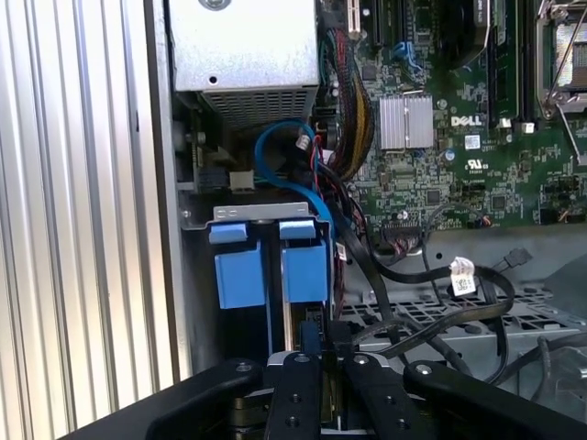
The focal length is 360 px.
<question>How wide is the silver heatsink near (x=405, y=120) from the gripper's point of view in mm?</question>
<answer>Something like 43 mm.</answer>
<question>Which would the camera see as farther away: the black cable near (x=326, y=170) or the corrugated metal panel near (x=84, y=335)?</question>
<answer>The corrugated metal panel, I'd say.</answer>
